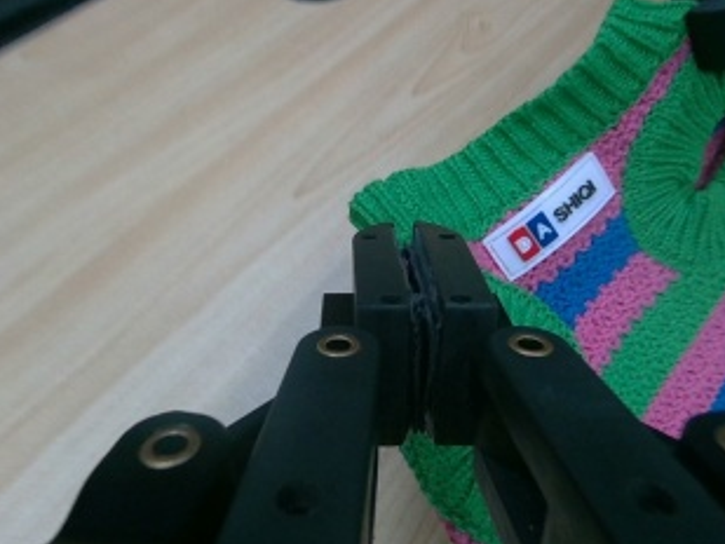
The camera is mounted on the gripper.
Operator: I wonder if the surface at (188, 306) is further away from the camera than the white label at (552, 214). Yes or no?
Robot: Yes.
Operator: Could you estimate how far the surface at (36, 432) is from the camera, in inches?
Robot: 6.0in.
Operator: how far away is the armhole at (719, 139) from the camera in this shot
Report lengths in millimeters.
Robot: 158mm.
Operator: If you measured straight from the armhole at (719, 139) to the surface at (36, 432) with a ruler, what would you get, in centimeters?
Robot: 22.9cm.
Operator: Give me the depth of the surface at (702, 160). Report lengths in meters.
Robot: 0.157m.
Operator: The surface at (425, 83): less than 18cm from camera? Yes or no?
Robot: No.
